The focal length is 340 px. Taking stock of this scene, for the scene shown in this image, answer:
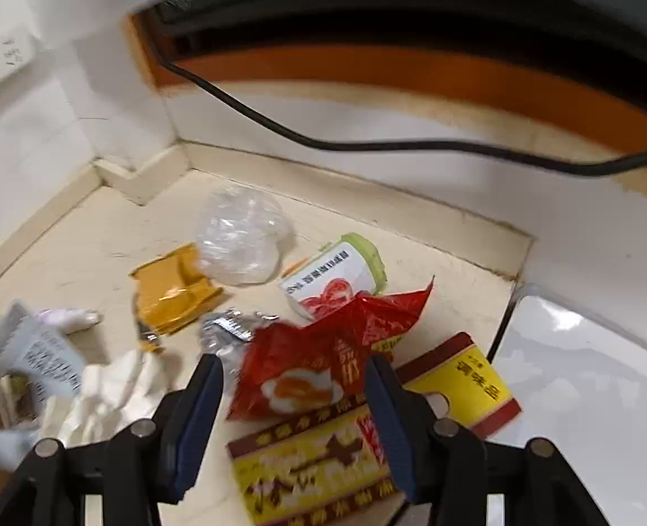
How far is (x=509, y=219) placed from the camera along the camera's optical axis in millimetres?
200

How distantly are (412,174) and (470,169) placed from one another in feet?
0.147

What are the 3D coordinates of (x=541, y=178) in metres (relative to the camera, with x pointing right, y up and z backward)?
(0.128, 0.050, -0.167)

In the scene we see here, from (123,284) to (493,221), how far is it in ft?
1.028

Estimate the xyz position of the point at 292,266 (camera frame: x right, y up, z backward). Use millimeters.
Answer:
(-24, -3, -264)

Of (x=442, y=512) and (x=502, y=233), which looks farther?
(x=502, y=233)

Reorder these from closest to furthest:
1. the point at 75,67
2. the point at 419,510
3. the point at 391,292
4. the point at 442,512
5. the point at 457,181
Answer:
the point at 442,512, the point at 419,510, the point at 457,181, the point at 391,292, the point at 75,67

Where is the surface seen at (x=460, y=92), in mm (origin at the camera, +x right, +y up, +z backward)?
(79, 96, -166)

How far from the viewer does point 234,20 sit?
0.706 feet

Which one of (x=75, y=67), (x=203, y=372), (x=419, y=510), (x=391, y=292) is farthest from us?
(x=75, y=67)

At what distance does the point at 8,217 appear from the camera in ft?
1.107

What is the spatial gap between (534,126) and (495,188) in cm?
5.2

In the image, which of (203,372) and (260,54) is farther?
(260,54)

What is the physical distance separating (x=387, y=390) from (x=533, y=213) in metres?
0.163

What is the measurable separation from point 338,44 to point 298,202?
0.161 m

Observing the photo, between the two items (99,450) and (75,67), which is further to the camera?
(75,67)

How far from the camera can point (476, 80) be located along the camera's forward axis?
0.155m

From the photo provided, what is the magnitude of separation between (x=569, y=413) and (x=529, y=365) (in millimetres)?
43

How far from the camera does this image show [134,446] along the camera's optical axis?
0.062m

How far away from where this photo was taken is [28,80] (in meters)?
0.289

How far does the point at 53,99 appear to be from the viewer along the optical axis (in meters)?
0.336

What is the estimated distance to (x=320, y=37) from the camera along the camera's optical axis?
20.3 cm

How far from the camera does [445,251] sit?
25.3 centimetres
